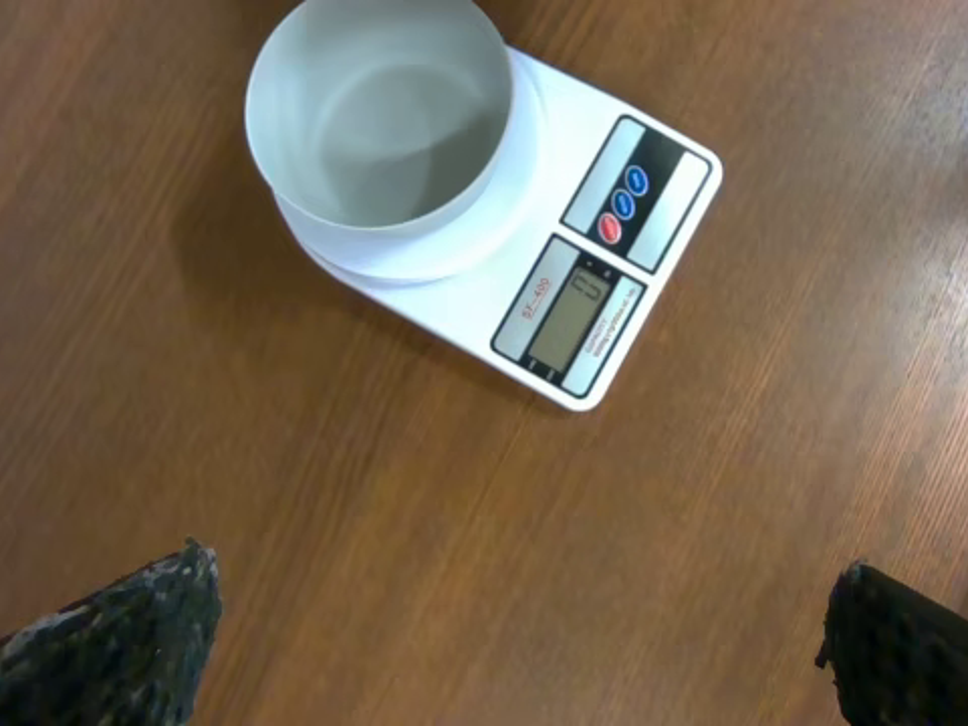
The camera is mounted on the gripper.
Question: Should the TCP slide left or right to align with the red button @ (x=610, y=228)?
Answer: Easy: right.

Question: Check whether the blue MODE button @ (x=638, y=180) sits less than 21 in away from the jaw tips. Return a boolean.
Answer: True

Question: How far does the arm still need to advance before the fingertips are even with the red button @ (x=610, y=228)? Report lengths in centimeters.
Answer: That'd be 26.1 cm.

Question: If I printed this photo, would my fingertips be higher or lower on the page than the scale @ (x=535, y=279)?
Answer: The fingertips are lower in the photo.

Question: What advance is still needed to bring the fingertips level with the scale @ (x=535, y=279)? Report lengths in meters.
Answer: The scale @ (x=535, y=279) is 0.247 m ahead.

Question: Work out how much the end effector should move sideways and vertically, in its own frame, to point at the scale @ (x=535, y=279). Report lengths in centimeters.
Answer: Go 0.1 cm right and 3.5 cm down.

